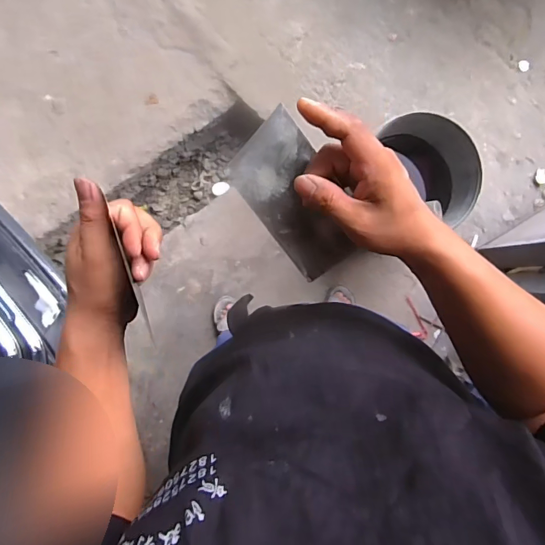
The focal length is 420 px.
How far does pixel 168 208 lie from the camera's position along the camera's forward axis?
153.8 centimetres

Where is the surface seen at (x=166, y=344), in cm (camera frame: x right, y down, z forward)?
(-33.7, 22.9, 133.0)

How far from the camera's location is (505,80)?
1600 millimetres

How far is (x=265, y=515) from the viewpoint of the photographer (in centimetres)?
22.1

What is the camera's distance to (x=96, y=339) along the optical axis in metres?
0.339

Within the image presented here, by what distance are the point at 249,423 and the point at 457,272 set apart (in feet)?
0.658

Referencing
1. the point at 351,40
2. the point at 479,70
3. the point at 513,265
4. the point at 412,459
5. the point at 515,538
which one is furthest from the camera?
the point at 479,70

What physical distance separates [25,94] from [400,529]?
154.7 cm

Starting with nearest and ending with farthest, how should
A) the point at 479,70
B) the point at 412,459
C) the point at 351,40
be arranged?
the point at 412,459
the point at 351,40
the point at 479,70

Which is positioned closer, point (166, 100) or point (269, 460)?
point (269, 460)

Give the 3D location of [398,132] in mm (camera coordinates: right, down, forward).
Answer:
(336, -374, 1121)

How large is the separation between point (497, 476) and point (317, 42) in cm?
146.7

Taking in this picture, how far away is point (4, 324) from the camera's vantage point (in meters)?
0.653

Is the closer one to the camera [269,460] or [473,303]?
[269,460]

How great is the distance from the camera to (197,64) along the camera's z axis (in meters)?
1.409

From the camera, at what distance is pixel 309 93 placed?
1.316m

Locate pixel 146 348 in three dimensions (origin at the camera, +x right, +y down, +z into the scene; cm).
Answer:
(-40.1, 24.3, 133.3)

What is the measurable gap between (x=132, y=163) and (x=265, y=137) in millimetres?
1114

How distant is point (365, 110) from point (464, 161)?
0.445 m

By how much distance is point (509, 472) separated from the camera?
0.733ft

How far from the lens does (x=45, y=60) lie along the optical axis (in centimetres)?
130.9

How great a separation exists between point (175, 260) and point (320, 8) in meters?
0.973

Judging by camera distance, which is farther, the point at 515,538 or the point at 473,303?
the point at 473,303
